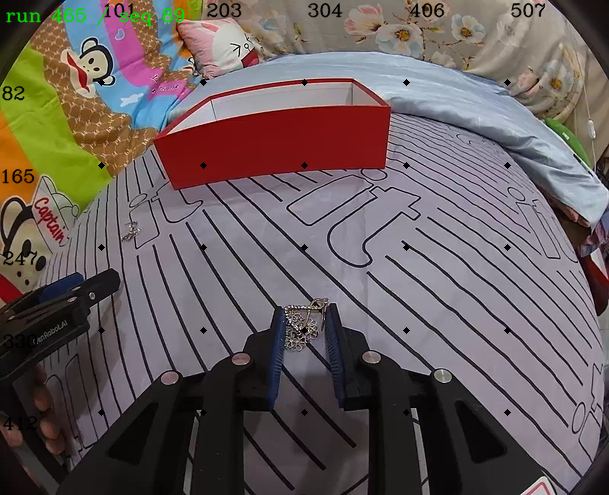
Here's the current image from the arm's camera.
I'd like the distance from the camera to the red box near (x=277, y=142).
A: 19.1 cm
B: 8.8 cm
A: 19.1 cm
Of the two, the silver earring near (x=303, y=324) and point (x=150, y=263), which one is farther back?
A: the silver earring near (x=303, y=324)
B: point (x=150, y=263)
B: point (x=150, y=263)
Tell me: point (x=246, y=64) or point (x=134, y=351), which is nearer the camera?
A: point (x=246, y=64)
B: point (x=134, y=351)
B: point (x=134, y=351)
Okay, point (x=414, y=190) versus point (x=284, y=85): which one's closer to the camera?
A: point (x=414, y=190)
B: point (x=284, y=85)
A: point (x=414, y=190)
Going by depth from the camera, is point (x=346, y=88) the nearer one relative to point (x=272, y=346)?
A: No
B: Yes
A: No
